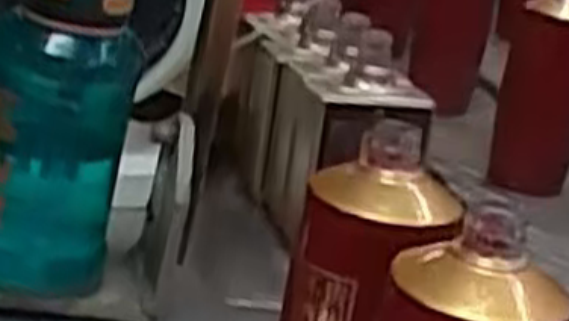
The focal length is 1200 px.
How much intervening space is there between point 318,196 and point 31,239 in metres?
0.243

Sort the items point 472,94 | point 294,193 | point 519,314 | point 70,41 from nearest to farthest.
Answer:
point 519,314, point 70,41, point 294,193, point 472,94

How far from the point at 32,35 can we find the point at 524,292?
35.1 centimetres

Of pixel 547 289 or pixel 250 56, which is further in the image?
pixel 250 56

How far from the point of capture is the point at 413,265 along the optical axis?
51.8 cm

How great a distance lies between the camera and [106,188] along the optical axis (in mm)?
757

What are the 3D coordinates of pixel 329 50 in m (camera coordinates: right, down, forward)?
(0.033, -0.082, 0.897)

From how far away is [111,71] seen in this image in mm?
696

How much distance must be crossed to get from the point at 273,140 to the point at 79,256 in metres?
0.189

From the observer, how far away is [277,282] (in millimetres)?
829

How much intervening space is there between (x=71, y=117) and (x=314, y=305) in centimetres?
22.6

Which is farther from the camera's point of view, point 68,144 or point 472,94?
point 472,94

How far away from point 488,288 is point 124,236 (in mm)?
520

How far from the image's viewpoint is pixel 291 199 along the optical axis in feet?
2.941

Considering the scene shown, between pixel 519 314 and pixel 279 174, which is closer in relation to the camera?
pixel 519 314

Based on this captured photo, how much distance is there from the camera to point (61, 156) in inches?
29.33

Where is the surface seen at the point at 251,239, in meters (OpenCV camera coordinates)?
(-0.024, 0.060, 0.903)

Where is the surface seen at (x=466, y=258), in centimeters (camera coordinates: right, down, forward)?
(7.5, 4.0, 49.3)

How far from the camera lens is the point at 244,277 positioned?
843 mm

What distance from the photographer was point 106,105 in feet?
2.342

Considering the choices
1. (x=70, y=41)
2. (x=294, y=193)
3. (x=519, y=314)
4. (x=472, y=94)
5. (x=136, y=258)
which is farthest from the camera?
(x=472, y=94)

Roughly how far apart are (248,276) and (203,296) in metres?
0.036

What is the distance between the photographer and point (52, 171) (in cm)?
75.5
